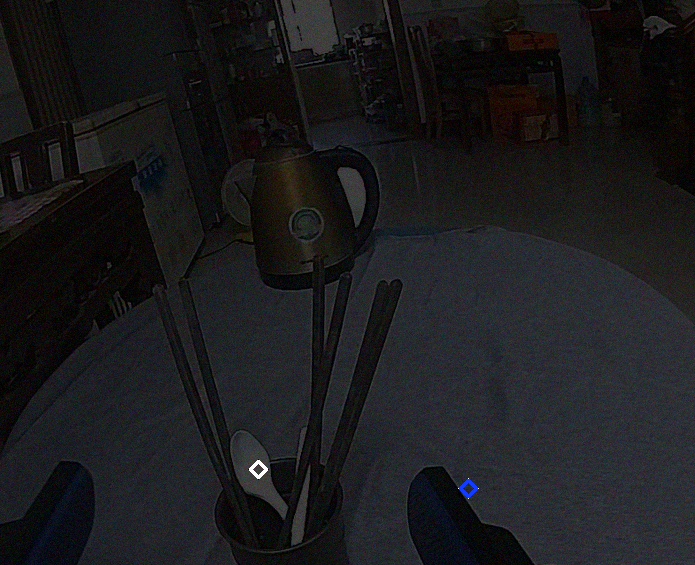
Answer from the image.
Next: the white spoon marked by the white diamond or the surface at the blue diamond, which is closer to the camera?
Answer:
The white spoon marked by the white diamond.
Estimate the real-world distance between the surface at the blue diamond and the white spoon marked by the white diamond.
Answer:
7.5 inches.
